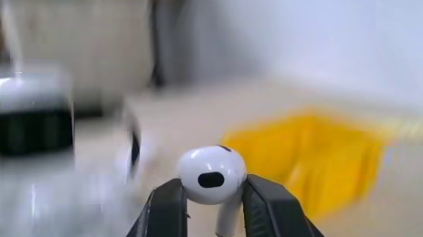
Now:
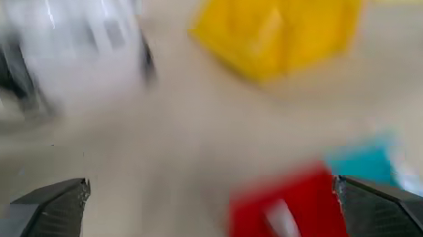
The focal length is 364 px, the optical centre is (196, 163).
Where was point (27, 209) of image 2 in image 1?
on the gripper
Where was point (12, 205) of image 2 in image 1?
on the gripper
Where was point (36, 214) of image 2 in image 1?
on the gripper
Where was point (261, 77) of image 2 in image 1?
hidden
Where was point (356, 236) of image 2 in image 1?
on the gripper
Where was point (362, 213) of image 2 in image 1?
on the gripper
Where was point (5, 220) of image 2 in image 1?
on the gripper
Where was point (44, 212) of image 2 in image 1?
on the gripper
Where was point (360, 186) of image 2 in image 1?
on the gripper
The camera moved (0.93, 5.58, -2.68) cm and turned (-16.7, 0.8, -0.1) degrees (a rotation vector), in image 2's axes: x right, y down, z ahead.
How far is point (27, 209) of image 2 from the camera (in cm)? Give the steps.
Match in image 1: it moves with the camera, so can't triangulate
Depth by eye: about 7.3 cm
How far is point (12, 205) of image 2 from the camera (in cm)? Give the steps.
Match in image 1: it moves with the camera, so can't triangulate
Depth by eye: about 7.4 cm
